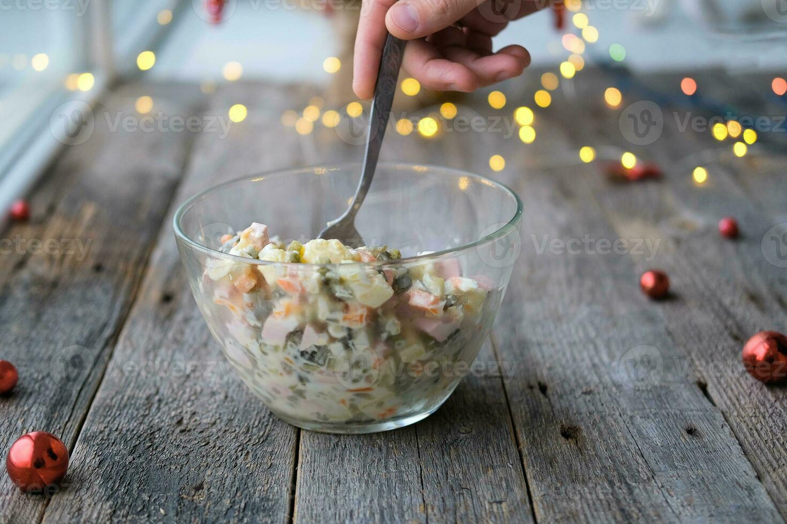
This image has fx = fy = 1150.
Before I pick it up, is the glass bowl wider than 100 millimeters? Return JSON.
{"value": true}
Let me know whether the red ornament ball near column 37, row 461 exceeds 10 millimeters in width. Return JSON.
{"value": true}
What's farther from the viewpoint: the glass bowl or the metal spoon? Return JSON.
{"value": "metal spoon"}
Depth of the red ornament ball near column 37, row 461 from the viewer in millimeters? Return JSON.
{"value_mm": 585}
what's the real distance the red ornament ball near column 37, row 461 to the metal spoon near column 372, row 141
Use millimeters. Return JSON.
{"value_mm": 257}
